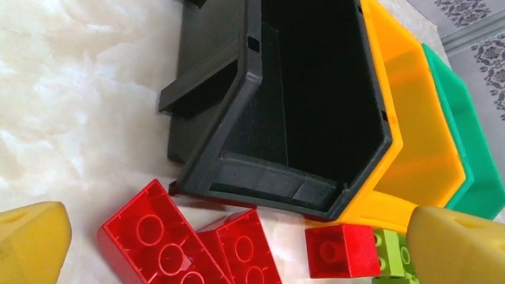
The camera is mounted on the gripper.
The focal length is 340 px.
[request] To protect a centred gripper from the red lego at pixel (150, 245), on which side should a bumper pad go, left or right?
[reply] left
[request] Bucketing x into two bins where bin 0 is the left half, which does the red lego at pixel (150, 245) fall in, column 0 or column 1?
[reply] column 0
